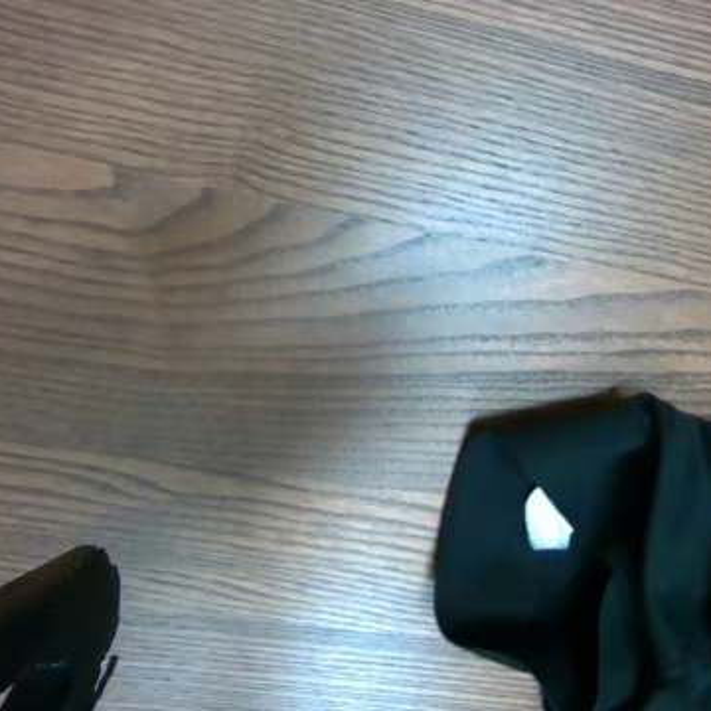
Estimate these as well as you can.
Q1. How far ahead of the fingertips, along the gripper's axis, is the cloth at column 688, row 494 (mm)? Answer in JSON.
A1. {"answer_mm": 184}

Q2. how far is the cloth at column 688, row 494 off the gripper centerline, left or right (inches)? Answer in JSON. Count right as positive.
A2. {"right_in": 5.1}

